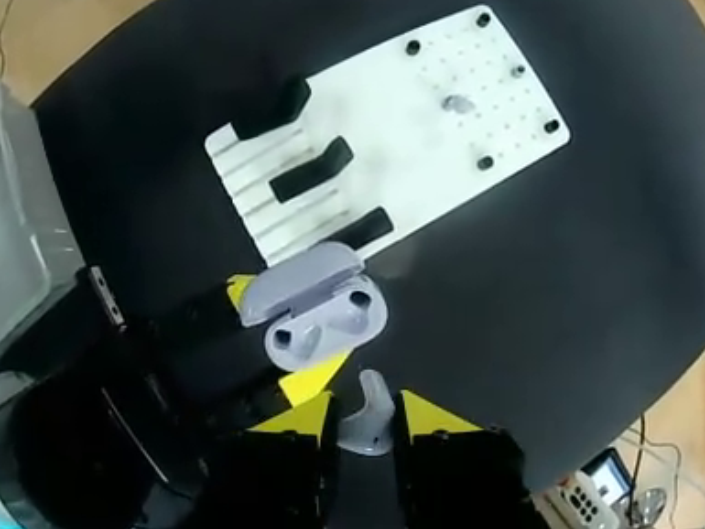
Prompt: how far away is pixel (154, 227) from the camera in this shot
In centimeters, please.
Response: About 31.5 cm

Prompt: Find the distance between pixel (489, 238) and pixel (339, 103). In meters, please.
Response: About 0.173 m

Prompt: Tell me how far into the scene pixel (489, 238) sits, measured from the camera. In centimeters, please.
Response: About 32.0 cm

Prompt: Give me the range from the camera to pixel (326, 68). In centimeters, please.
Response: About 30.8 cm

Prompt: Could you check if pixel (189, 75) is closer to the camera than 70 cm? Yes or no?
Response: Yes

